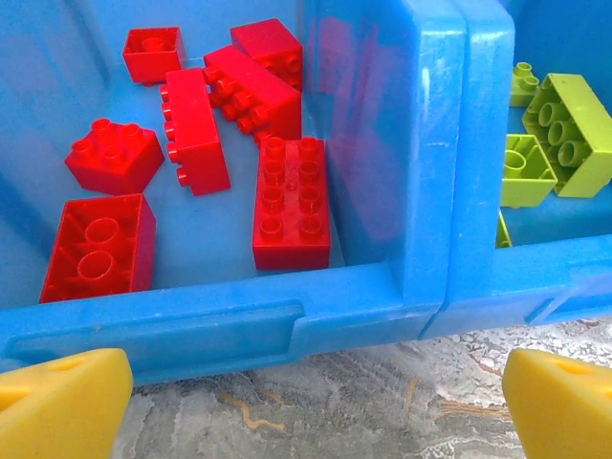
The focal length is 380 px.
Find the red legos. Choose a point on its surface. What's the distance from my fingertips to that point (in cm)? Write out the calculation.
Where the fingertips would meet: pixel (315, 371), depth ≈ 9.3 cm
Red legos: pixel (292, 201), depth ≈ 16.6 cm
Ahead = object depth − fingertip depth = 16.6 − 9.3 = 7.3 cm
Right of the fingertips ≈ -0.9 cm
Down from the fingertips ≈ -4.8 cm
Distance = √(ahead² + right² + down²) = √(7.3² + (-0.9)² + (-4.8)²) = 8.8 cm
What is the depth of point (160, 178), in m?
0.197
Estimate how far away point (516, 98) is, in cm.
23.5
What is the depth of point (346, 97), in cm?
13.7
